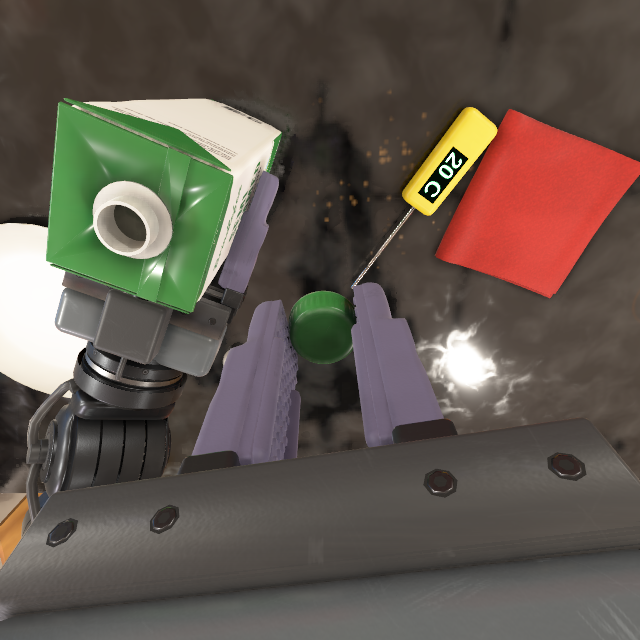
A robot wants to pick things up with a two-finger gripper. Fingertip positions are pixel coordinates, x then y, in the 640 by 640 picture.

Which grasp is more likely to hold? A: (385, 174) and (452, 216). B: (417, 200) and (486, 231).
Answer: A

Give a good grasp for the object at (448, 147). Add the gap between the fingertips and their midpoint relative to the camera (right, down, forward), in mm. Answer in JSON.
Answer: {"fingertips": [[382, 184], [476, 185]], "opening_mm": 87, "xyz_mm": [101, -125, 362]}

